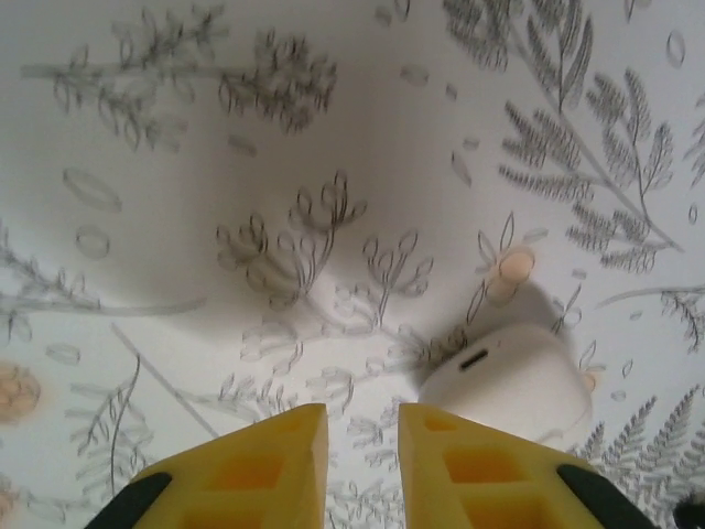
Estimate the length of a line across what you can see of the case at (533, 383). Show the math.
Physical size: about 3.9 cm
Edge pixels: (456, 356), (591, 403)
Size in pixels = sqrt((591 - 456)^2 + (403 - 356)^2) = 143 px
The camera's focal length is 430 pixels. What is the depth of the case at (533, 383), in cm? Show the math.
Distance from the camera = focal length * physical size / size in pixels = 430 * 3.9 / 143 = 11.7 cm
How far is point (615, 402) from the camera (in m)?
0.152
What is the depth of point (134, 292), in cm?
9.8
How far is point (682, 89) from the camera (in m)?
0.104
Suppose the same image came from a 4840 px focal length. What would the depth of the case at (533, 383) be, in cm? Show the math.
Distance from the camera = focal length * physical size / size in pixels = 4840 * 3.9 / 143 = 132.0 cm
